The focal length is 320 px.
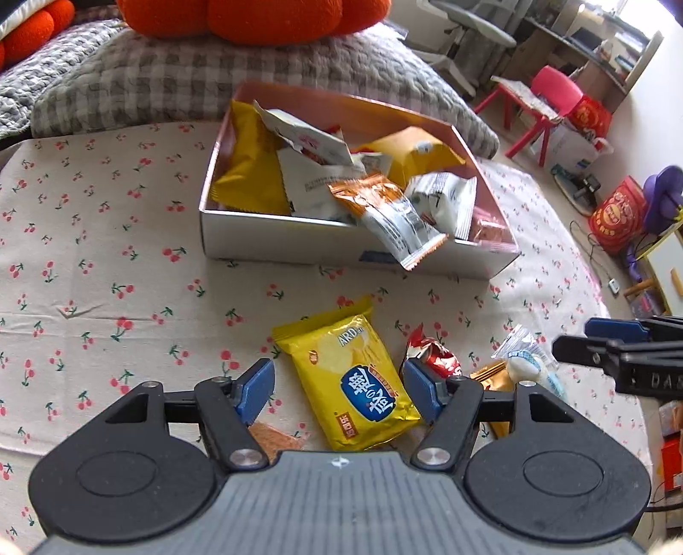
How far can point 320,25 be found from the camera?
23.8 centimetres

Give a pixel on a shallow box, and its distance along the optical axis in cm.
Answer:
[274, 238], 19.8 cm

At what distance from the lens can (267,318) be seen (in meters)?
0.202

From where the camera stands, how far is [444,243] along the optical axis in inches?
8.59

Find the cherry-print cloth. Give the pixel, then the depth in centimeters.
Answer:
[86, 264], 17.9 centimeters

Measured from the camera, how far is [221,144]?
0.207 meters

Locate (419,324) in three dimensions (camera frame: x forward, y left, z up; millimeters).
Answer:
(227, -60, -25)

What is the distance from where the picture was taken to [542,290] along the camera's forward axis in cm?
29.7

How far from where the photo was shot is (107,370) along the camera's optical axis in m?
0.154

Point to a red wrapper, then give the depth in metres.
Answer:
(434, 356), 0.185 metres

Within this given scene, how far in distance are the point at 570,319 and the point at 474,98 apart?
1.720 metres

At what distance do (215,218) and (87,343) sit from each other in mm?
120

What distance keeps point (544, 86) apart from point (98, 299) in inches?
72.77

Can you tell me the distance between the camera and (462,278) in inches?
10.47

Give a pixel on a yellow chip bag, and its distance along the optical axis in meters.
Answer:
(349,380), 0.172 meters

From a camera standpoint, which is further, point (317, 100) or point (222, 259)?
point (317, 100)

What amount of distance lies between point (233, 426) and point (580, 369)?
345 mm

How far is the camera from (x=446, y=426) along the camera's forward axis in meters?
0.071

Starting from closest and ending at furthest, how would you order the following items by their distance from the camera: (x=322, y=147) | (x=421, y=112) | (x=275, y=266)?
(x=322, y=147) < (x=275, y=266) < (x=421, y=112)

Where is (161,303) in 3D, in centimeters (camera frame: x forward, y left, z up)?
(18.6, 11.6, -0.9)

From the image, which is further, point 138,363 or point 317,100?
point 317,100
